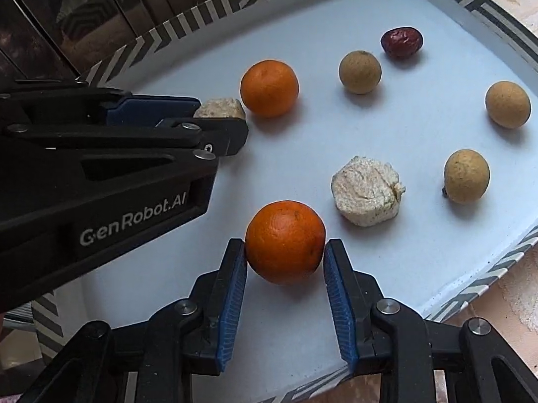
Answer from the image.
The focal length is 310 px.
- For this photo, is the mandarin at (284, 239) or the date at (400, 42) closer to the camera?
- The mandarin.
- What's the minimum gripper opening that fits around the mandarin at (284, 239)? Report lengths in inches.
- 1.2 in.
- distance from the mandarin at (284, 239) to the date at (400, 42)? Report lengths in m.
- 0.137 m.
